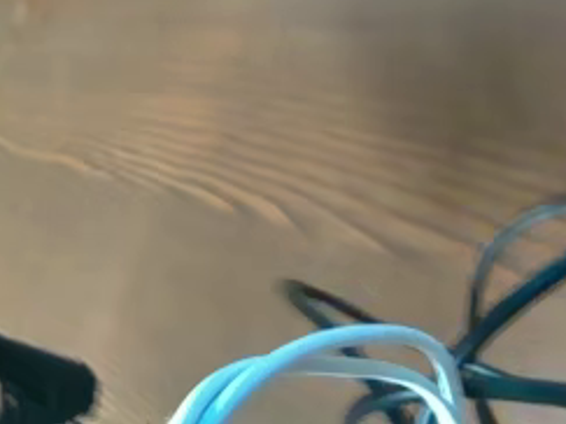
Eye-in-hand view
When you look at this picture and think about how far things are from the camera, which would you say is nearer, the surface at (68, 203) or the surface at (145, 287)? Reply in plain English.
Comparing how far the surface at (68, 203) and the surface at (145, 287) are from the camera, the nearer is the surface at (145, 287).
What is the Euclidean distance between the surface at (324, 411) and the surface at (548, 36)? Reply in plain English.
The real-world distance between the surface at (324, 411) and the surface at (548, 36) is approximately 9.6 in.
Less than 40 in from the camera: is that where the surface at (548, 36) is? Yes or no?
Yes.
